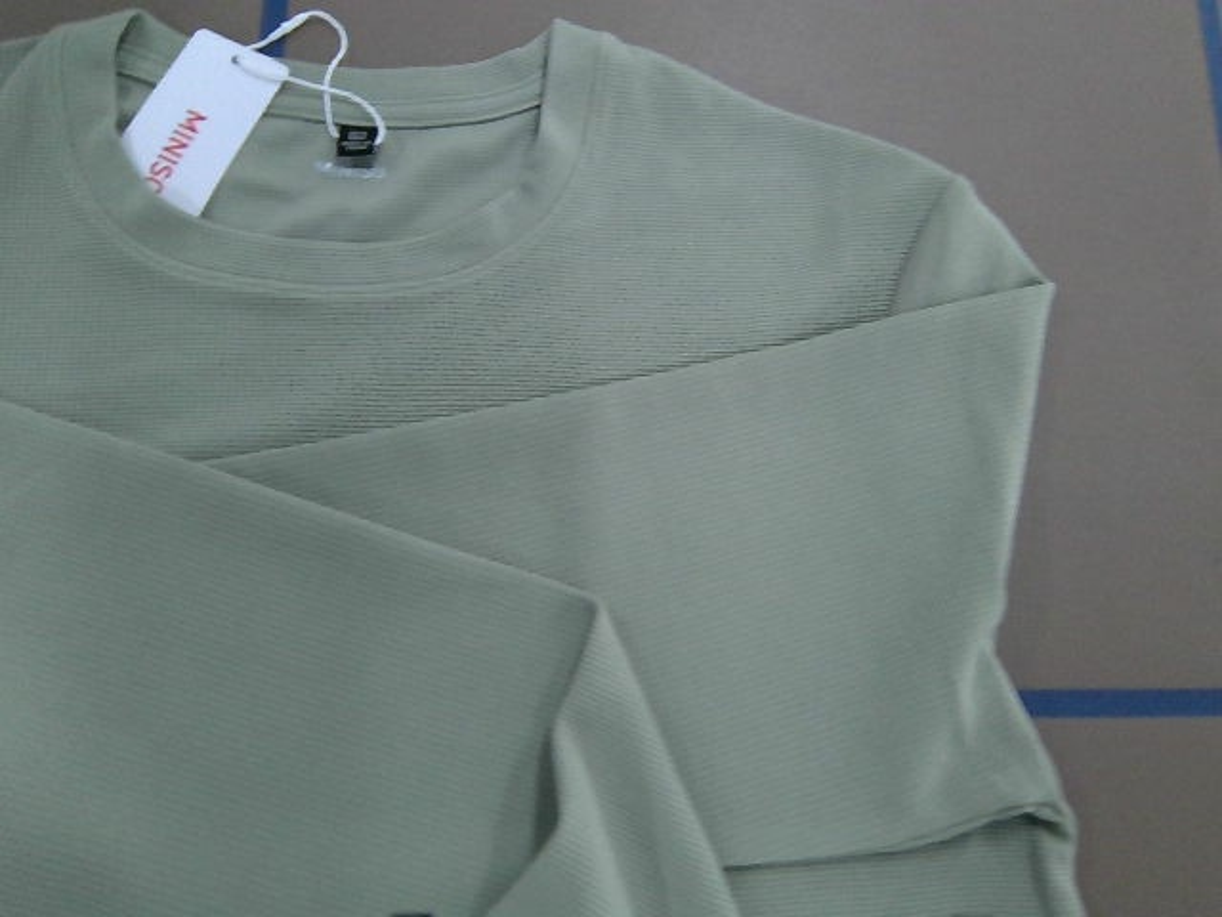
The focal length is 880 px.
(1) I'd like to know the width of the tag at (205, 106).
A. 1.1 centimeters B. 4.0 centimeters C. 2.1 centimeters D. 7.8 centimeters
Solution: B. 4.0 centimeters
